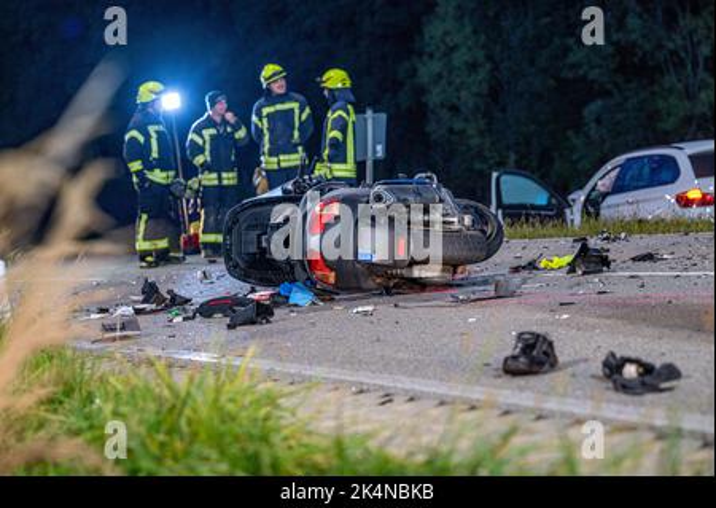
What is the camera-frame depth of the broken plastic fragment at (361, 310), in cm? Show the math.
Edge pixels: (350, 311), (375, 309)
Real span across the view ≈ 17.4 cm
Apparent span = sqrt((375 - 350)^2 + (311 - 309)^2) = 25 px
Focal length ≈ 1390 px
Distance from the camera = focal length * real span / apparent span = 1390 * 17.4 / 25 = 967.4 cm
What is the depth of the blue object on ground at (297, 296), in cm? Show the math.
Edge pixels: (279, 294), (314, 294)
Real span across the view ≈ 27.0 cm
Apparent span = 314 - 279 = 35 px
Distance from the camera = focal length * real span / apparent span = 1390 * 27.0 / 35 = 1072.3 cm
